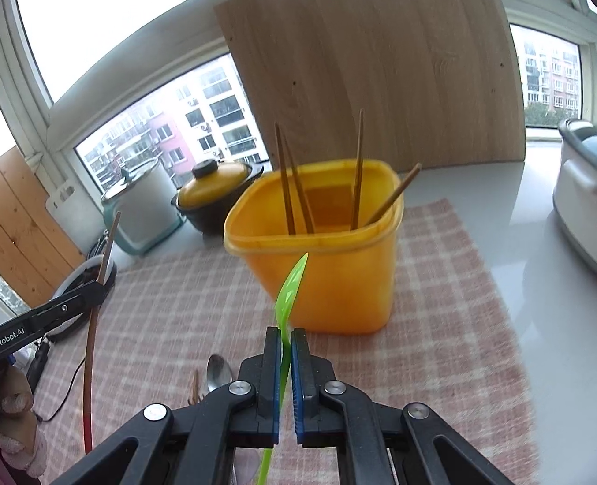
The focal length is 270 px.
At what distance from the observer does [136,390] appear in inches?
10.72

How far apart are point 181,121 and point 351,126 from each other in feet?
1.384

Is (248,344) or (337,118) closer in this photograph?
(248,344)

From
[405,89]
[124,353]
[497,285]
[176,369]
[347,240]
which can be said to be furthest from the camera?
[405,89]

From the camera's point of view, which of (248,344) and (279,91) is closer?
(248,344)

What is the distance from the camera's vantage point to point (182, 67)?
45.5cm

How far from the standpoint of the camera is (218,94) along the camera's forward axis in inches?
21.59

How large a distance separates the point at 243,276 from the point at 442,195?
13.63 inches

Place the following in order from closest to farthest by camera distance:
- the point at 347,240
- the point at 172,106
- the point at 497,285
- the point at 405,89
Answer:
the point at 347,240 < the point at 497,285 < the point at 405,89 < the point at 172,106

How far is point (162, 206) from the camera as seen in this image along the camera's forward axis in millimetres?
532

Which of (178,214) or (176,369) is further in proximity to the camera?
(178,214)

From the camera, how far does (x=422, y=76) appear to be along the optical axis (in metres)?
0.379

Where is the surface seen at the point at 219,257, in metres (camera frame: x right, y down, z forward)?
(-0.131, 0.024, 0.437)

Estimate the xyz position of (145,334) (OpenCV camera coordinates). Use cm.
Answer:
(-23.2, 13.8, 34.7)

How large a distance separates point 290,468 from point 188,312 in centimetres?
26.0

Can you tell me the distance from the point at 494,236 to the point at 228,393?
38.0 cm

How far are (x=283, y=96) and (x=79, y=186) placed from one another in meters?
0.679

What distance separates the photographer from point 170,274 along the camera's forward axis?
1.456 ft

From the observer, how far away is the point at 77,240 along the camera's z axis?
616 mm

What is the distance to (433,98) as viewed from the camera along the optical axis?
398 millimetres

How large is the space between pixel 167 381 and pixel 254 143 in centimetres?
54.9

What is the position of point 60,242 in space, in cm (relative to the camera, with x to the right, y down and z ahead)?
(-66.9, -1.7, 54.9)

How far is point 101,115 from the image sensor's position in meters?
0.499
